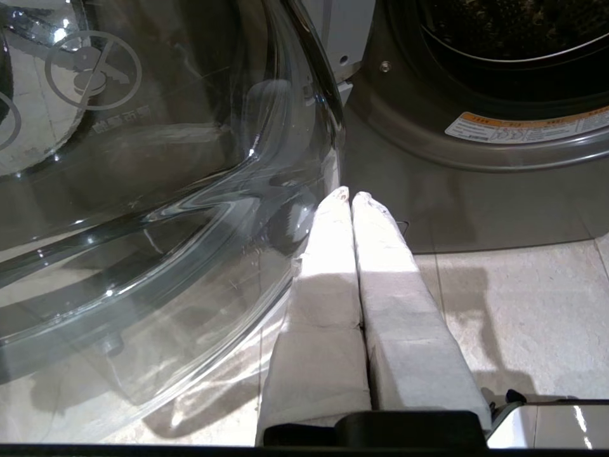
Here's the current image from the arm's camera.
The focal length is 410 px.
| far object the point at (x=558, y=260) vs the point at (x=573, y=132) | The point at (x=558, y=260) |
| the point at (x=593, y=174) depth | 22.9 in |
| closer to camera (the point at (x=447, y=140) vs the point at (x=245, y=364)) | The point at (x=447, y=140) |
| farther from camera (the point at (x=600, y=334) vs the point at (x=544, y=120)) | The point at (x=600, y=334) |
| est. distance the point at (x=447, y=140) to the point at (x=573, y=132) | 6.6 in |
